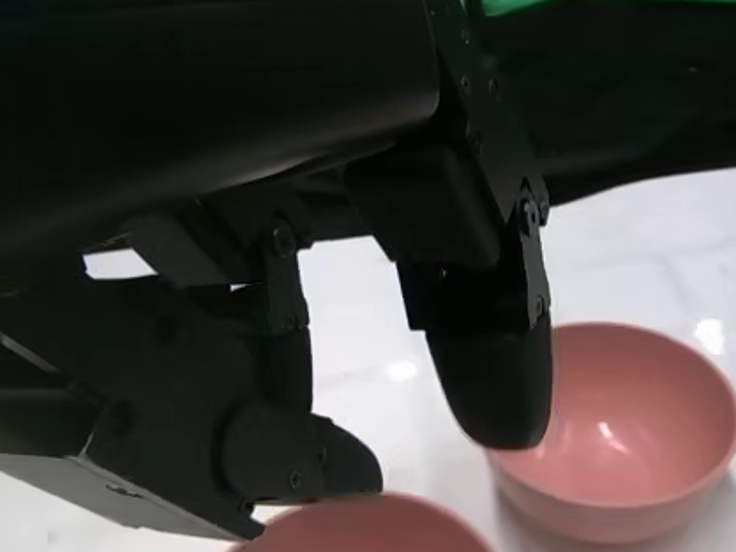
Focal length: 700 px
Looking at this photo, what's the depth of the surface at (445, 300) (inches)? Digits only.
5.0
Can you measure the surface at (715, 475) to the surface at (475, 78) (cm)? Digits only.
21.9
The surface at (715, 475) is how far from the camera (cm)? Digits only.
25.8
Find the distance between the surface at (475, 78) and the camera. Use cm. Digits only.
11.0
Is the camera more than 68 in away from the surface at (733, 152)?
no
